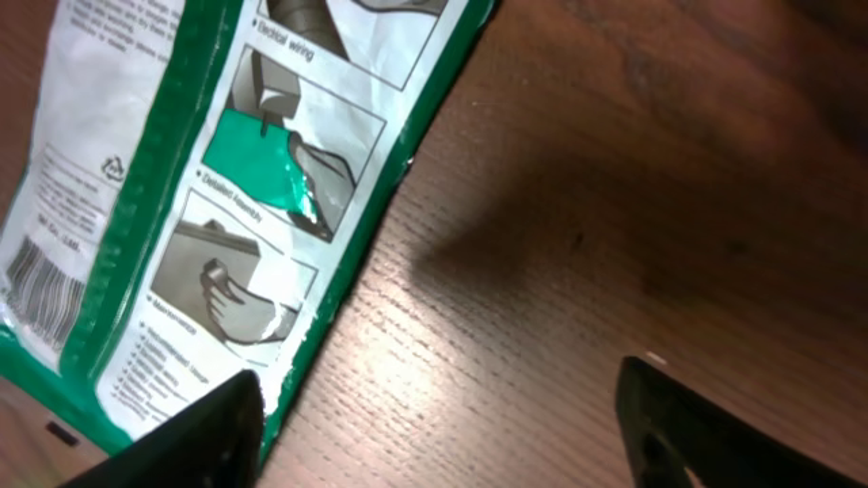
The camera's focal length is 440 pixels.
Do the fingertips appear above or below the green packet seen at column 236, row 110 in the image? Below.
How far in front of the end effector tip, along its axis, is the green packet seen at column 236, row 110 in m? 0.059 m.
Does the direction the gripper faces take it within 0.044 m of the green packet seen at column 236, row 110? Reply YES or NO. NO.
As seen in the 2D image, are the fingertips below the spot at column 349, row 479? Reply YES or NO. NO.
